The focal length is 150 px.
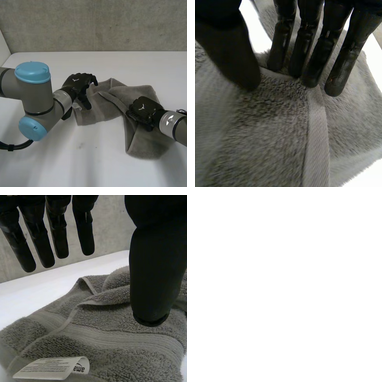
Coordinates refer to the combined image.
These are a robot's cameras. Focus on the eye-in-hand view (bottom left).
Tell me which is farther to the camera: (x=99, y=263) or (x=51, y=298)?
(x=99, y=263)

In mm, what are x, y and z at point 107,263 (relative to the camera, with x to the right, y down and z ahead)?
(61, -110, 675)

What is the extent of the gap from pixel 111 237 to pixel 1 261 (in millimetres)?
557

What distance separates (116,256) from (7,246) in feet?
1.616

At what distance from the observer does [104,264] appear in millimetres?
673

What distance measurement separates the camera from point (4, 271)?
0.537 metres

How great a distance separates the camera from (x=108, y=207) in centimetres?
77.6

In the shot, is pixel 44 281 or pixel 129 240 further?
pixel 129 240

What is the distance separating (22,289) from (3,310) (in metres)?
0.110

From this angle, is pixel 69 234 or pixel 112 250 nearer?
pixel 69 234

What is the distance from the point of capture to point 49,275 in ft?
1.908

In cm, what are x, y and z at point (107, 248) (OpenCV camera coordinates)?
(7.1, -21.3, 83.1)

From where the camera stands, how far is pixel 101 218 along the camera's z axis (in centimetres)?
76.0

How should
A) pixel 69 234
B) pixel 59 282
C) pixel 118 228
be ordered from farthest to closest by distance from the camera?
pixel 118 228
pixel 69 234
pixel 59 282

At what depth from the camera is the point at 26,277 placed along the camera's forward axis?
57.4 centimetres

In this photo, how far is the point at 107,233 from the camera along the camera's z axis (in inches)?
31.80

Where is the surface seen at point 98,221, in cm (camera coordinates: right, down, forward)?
(2.5, -33.0, 75.5)

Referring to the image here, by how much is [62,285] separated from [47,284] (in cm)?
5.8

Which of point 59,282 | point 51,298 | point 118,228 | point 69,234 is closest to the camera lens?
point 51,298

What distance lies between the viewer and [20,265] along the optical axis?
56.8 cm

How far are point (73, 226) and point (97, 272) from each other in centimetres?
25.6

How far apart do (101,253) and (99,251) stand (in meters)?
0.019

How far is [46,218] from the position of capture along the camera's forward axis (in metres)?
0.596
